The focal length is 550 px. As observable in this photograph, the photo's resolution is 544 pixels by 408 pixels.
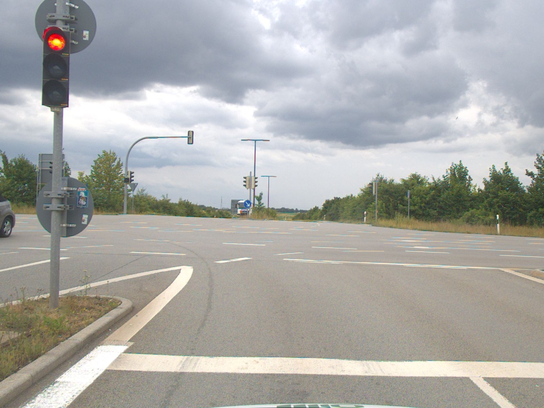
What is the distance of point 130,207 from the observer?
49.6 meters

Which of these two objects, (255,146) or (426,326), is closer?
(426,326)

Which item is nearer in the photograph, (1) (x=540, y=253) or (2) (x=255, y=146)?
(1) (x=540, y=253)

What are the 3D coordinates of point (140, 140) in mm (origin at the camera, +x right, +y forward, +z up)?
(-10452, 44203, 4863)

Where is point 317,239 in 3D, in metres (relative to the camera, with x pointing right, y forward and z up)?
(1.72, 20.84, -1.29)

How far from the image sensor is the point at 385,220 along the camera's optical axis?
1553 inches

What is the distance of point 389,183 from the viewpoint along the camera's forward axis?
50803 millimetres

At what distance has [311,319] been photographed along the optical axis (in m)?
7.20

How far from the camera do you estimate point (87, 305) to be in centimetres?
711

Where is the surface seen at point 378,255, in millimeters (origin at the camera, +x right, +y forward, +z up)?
(3038, 15564, -1412)

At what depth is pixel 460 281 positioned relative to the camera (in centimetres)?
1105

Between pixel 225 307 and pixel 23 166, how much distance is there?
43.5 metres

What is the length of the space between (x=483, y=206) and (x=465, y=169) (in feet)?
16.4

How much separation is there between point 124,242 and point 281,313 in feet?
35.5

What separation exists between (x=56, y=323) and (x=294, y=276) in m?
6.00

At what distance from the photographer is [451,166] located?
46983 millimetres

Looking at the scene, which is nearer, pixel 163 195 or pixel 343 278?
pixel 343 278

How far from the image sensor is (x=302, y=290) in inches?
375

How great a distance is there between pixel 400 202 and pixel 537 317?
136 feet

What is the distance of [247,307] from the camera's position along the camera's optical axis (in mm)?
7924

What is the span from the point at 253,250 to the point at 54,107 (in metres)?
9.96

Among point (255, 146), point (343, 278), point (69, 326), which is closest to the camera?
point (69, 326)

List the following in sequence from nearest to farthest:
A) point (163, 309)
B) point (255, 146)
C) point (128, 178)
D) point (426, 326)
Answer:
point (426, 326), point (163, 309), point (128, 178), point (255, 146)
